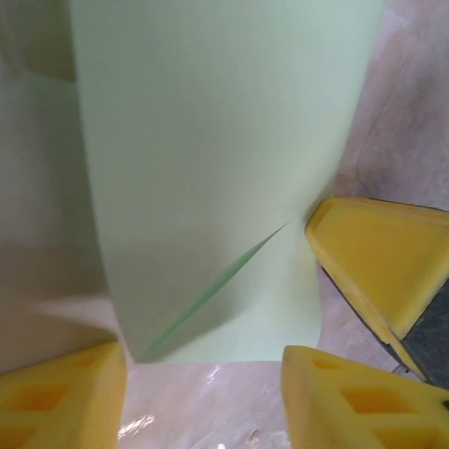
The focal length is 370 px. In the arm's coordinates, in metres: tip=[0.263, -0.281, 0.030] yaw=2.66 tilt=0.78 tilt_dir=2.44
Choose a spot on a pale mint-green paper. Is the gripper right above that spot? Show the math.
Pale mint-green paper: at (219, 103)
Spot straight below the gripper: (165, 326)
Gap right in the picture ≈ 0.020 m
Gap up in the picture ≈ 0.058 m
Picture right, in the arm's axes = (cos(yaw), sin(yaw)) = (cos(2.66), sin(2.66)) = (-0.886, 0.463)
Picture up, in the arm's axes = (-sin(yaw), cos(yaw)) = (-0.463, -0.886)
Move = gap right × picture right + gap up × picture up = 0.020 × (-0.886, 0.463) + 0.058 × (-0.463, -0.886) = (-0.045, -0.042) m
Target = tip + move = (0.263, -0.281) + (-0.045, -0.042) = (0.218, -0.323) m
Length of the move = √((-0.045)² + (-0.042)²) = 0.062 m
Lined up (within 0.02 m)? 0.062 ≥ 0.02, so no
